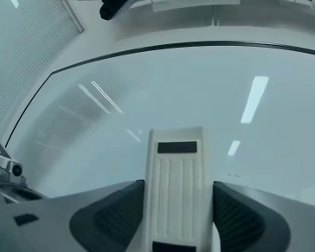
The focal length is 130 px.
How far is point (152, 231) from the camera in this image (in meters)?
0.082

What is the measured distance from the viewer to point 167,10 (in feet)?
3.452

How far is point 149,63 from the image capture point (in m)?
0.299

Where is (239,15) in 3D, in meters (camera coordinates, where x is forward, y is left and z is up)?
(0.912, -0.803, 1.132)

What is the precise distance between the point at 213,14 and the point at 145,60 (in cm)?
137.5

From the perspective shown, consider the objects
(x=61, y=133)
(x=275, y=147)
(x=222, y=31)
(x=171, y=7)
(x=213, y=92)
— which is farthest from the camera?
(x=171, y=7)

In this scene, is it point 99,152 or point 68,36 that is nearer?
point 99,152

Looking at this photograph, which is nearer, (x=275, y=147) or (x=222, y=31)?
(x=275, y=147)

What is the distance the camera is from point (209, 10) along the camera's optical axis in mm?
1032

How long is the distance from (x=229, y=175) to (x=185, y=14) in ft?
5.354

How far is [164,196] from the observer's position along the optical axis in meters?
0.088

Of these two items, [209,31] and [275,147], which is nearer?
[275,147]

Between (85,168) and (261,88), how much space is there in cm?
32.5

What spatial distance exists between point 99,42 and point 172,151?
1520 mm

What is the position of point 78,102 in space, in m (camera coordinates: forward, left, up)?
(0.319, 0.205, 0.058)

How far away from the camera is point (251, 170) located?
5.01 inches

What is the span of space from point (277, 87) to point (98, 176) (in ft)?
1.075

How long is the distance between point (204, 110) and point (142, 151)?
10.9 cm

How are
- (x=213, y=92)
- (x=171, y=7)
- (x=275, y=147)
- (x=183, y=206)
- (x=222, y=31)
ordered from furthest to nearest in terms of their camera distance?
(x=171, y=7) > (x=222, y=31) > (x=213, y=92) > (x=275, y=147) > (x=183, y=206)

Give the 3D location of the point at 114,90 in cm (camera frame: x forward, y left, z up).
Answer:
(28.7, 9.8, 7.9)

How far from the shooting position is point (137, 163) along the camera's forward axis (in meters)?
0.184

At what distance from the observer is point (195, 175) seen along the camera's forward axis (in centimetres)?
8.8

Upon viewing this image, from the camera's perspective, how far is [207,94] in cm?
19.9
